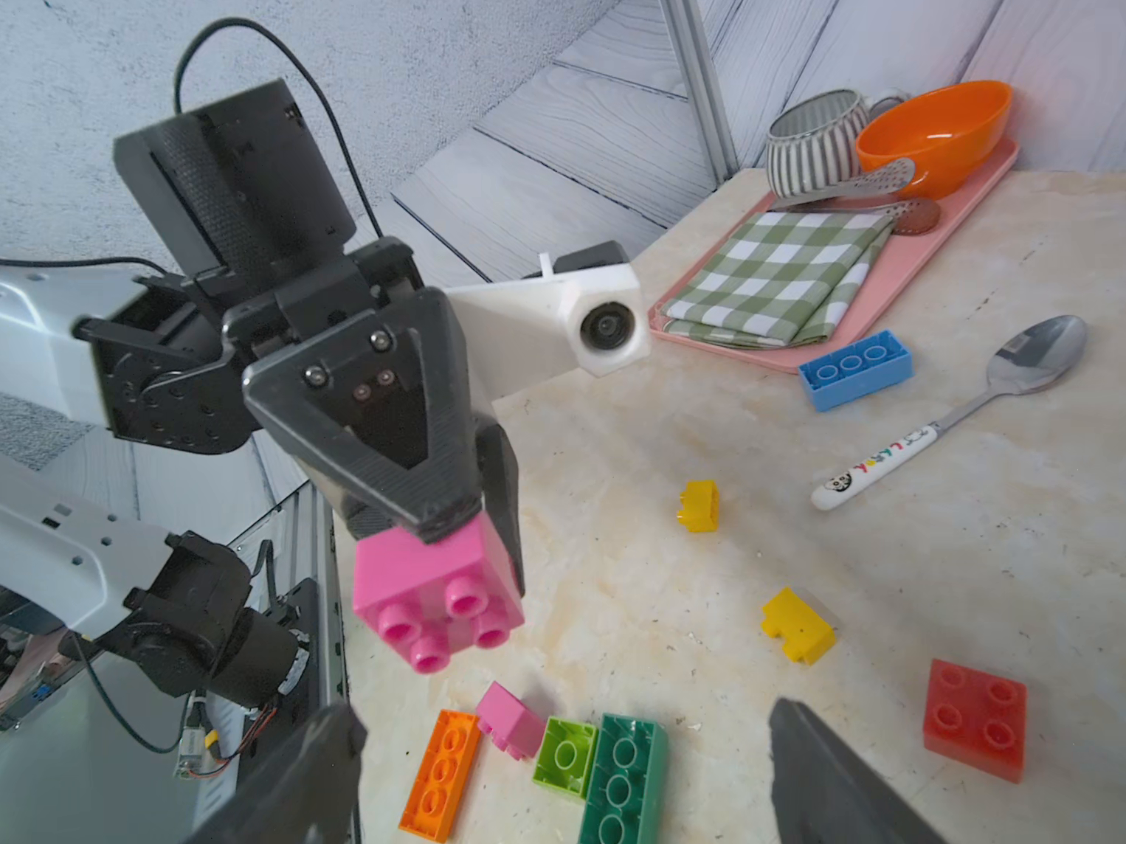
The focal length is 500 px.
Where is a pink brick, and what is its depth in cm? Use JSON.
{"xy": [438, 596], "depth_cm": 10.9}
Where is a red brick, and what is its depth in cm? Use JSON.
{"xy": [975, 721], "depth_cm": 20.2}
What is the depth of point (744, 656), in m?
0.275
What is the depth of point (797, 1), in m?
0.526
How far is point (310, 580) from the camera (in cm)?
49.3
